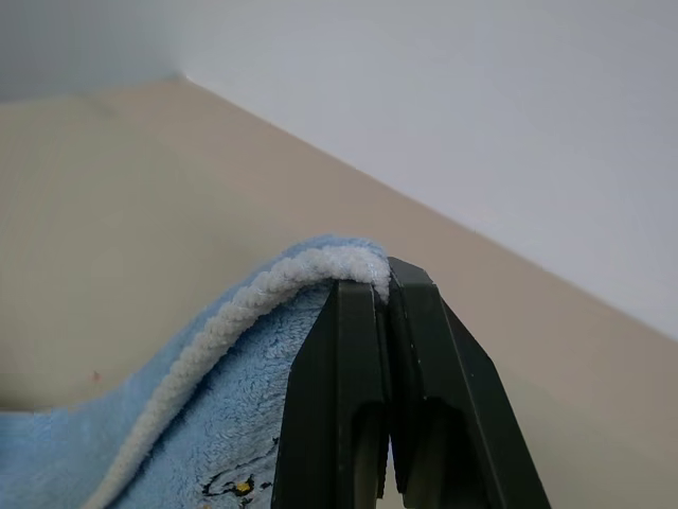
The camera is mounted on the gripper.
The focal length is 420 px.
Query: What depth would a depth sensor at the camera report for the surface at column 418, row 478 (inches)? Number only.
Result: 2.6
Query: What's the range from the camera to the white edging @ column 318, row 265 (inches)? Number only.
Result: 3.3
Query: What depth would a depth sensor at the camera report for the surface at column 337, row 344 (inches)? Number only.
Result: 2.6
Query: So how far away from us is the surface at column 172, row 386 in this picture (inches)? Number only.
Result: 4.0
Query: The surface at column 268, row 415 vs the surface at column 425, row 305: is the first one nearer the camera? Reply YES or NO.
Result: NO
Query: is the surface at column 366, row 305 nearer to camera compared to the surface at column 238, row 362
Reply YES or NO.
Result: YES
